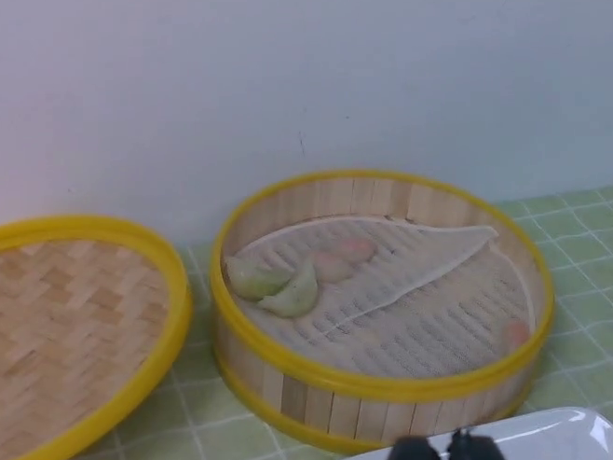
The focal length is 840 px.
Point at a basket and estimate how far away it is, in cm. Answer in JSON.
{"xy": [345, 410], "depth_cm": 54.7}
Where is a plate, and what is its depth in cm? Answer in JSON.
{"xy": [568, 453], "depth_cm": 59.5}
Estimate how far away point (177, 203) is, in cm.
69.3
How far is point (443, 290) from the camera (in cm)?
67.6
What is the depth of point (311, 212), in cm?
72.0
